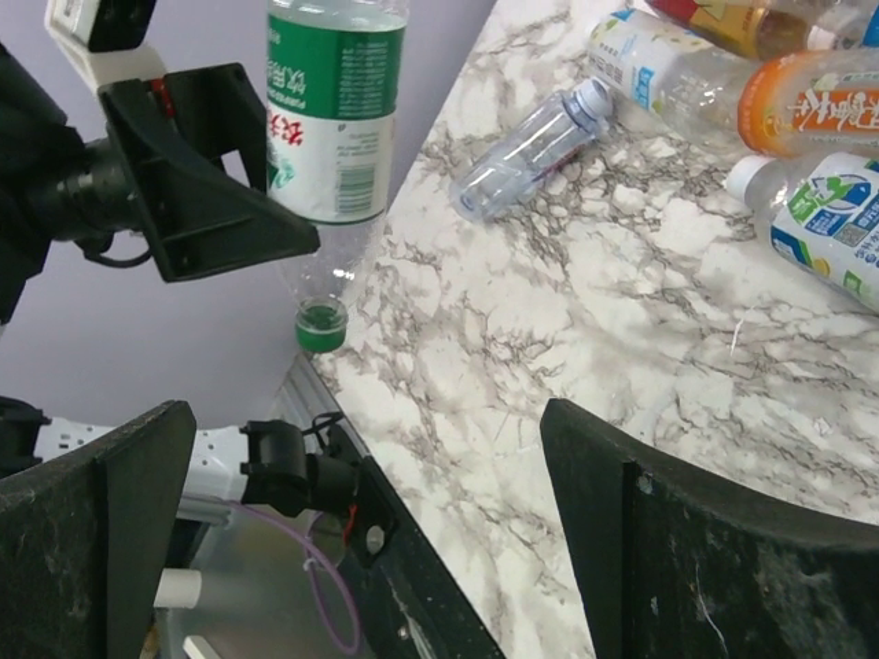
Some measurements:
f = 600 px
(1) Determine whether the gripper lies to the right or left of the white screw cap at (753,164) in image coordinates.
1: left
2: right
Solution: 1
(2) what move in the camera's directions, left/right, up/down and forward/back, gets the orange-filled bottle at (870,102) to where the white screw cap at (753,164) is?
Solution: left: 16 millimetres / down: 11 millimetres / forward: 73 millimetres
